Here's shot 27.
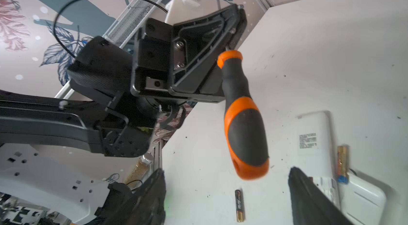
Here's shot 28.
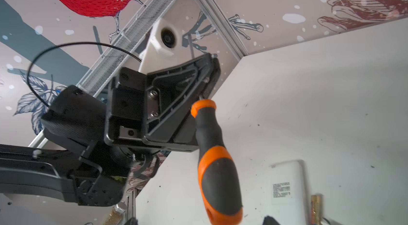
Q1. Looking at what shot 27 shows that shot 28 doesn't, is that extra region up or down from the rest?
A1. down

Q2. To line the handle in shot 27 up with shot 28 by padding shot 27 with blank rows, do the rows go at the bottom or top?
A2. top

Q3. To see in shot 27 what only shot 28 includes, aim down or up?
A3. up

